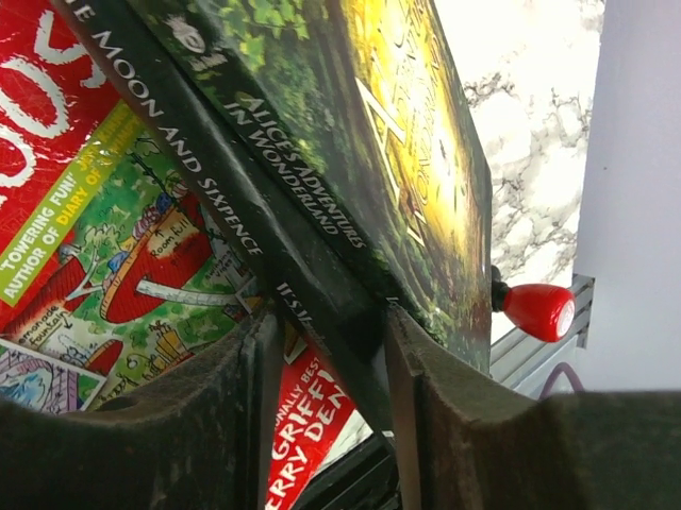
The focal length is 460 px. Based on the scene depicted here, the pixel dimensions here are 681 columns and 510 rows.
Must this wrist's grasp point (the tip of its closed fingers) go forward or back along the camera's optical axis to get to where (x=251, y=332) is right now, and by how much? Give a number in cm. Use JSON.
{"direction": "back", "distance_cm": 3.4}

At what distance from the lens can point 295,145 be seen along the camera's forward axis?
0.093 metres

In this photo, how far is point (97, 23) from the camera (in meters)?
0.077

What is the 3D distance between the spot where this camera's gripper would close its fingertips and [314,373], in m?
0.040

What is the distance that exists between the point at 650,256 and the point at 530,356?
159 millimetres

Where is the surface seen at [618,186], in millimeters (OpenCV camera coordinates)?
(274, -68, 447)

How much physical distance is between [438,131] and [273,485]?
15.7 centimetres

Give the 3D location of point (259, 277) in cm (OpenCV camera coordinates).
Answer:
(-2.1, 0.6, 11.9)

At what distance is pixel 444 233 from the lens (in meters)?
0.181

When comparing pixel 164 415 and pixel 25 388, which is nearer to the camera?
pixel 164 415

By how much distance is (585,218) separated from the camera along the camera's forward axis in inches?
18.85

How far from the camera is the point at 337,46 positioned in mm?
112

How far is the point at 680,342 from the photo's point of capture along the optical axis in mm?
453

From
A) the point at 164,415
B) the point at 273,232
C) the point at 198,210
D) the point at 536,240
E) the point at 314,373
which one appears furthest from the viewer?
the point at 536,240

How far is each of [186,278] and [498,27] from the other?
0.263 metres

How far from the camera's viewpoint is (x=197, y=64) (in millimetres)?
80

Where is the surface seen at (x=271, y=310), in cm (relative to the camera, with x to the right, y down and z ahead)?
(-2.0, 1.6, 13.4)

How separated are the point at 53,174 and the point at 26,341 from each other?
0.041 m

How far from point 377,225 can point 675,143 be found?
1.352 feet

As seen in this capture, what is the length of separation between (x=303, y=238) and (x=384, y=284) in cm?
3.1

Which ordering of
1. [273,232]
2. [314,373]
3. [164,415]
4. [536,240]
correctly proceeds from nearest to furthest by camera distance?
[164,415] → [273,232] → [314,373] → [536,240]

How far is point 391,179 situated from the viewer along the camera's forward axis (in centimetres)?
13.4

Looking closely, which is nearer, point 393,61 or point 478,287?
point 393,61

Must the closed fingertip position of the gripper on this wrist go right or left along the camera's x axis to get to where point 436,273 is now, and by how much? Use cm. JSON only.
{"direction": "right", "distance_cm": 3.7}

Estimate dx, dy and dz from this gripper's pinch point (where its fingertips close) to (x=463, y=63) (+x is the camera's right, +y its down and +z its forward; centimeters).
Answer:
(7.6, -13.5, 12.6)

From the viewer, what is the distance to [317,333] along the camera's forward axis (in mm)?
130

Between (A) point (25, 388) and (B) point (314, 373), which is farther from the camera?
(B) point (314, 373)
